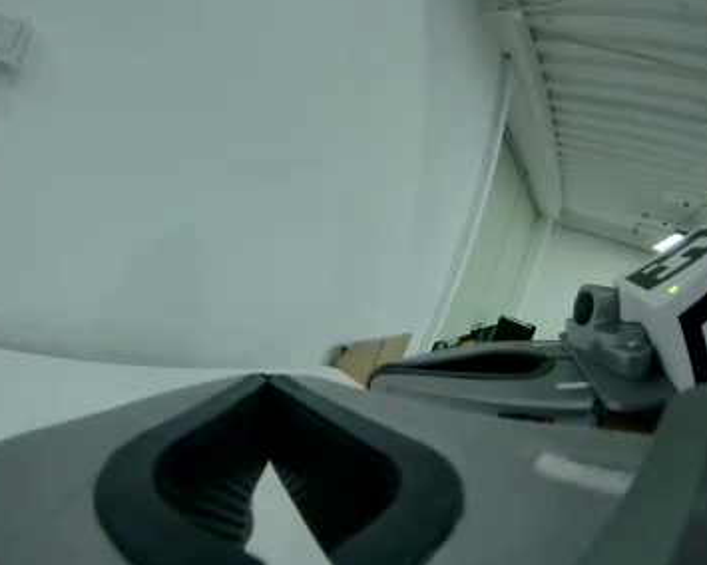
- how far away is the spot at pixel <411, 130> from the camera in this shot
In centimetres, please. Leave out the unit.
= 96.3
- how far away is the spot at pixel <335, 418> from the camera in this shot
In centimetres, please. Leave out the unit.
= 8.2
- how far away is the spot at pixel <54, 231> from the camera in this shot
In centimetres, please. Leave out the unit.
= 32.8
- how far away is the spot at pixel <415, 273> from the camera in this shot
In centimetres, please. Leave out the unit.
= 134.6
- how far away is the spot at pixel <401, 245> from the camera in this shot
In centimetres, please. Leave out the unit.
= 116.7
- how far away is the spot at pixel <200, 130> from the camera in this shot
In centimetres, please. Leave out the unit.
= 45.6
